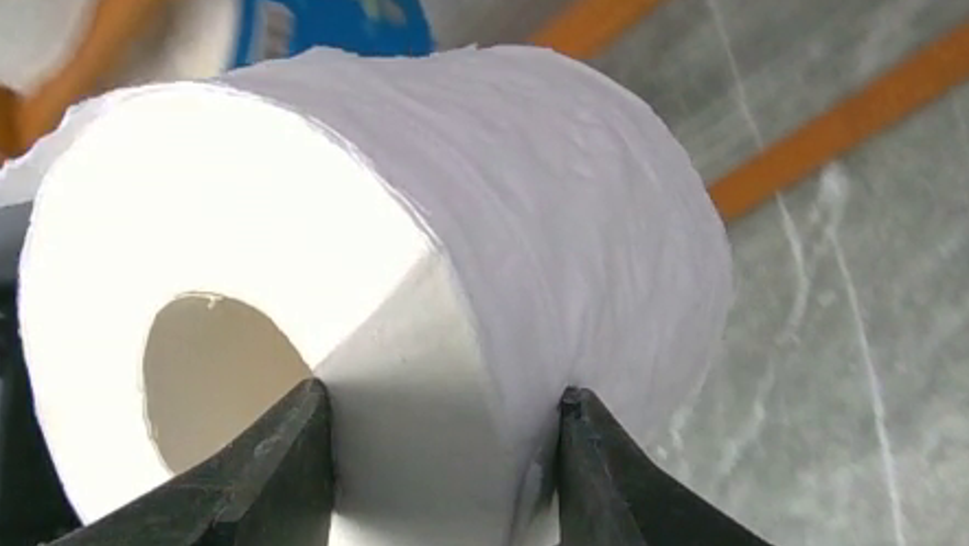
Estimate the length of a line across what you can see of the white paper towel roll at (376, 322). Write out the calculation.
Real span ≈ 8.3 cm
Opposite edges: (120, 91), (540, 470)
Apparent span = √((540 − 120)² + (470 − 91)²) = 566 px
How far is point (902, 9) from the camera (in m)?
0.432
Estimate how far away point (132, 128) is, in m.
0.140
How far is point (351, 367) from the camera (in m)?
0.136
